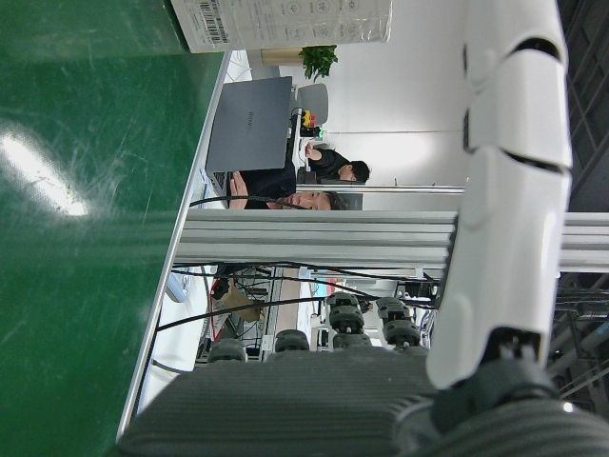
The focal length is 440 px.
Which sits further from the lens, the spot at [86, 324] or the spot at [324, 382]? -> the spot at [86, 324]
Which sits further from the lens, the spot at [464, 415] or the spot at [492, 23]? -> the spot at [492, 23]
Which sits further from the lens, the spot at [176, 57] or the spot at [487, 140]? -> the spot at [176, 57]
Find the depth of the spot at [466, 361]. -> 15.2 cm
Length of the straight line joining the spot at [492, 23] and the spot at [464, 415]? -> 15.5 cm
